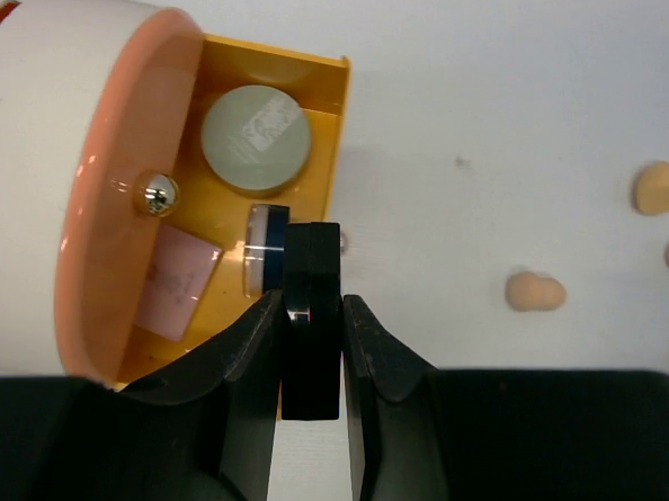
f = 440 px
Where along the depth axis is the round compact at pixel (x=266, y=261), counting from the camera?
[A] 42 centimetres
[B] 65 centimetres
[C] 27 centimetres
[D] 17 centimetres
[C]
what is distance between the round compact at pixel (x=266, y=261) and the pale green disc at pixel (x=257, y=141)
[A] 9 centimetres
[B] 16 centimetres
[A]
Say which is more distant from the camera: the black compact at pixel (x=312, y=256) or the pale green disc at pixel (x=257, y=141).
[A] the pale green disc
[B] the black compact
[A]
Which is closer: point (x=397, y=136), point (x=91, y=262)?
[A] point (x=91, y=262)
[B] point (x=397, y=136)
[A]
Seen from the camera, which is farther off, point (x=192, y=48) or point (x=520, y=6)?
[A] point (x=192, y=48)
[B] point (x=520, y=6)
[B]
